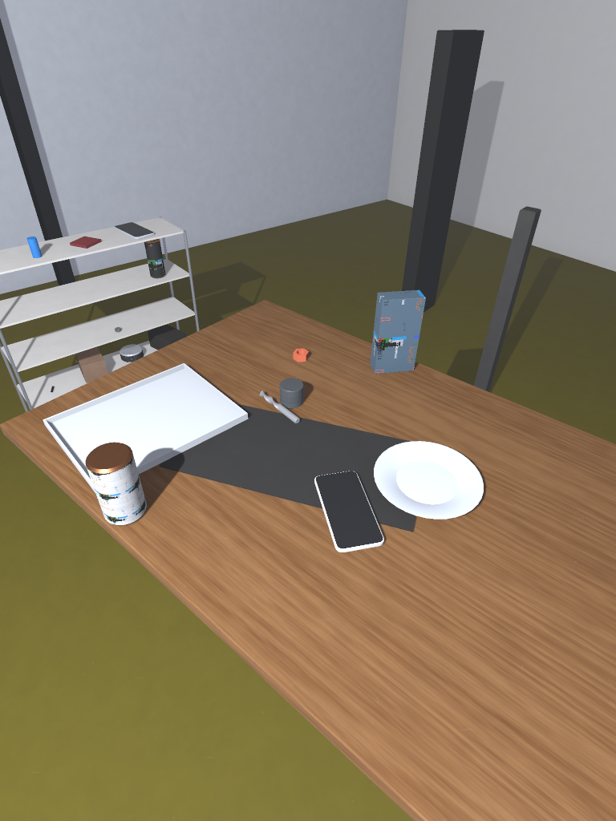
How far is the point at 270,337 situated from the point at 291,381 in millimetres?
265

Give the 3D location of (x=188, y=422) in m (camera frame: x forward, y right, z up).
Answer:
(0.984, -0.232, -0.024)

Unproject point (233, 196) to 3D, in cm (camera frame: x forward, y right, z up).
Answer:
(379.8, -55.7, 161.0)

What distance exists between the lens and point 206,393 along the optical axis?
106.2 cm

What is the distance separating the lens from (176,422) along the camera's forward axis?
0.98m

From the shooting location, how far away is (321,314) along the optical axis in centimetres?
295.4

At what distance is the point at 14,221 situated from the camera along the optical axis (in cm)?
297.6

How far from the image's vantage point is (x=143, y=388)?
3.519 ft

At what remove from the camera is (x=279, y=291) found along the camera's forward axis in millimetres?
3196

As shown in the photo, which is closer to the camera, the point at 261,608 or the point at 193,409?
the point at 261,608

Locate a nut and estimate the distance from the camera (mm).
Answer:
(301, 355), 1162 mm

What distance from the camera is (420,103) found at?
4184 mm

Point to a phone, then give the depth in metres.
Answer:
[348,511], 0.806 metres

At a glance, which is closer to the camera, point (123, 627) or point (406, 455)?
point (406, 455)

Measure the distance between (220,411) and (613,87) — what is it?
356.6cm

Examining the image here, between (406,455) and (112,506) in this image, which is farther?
(406,455)

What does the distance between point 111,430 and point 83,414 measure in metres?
0.09

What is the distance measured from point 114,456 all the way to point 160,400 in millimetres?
315

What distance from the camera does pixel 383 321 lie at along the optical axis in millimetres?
1056
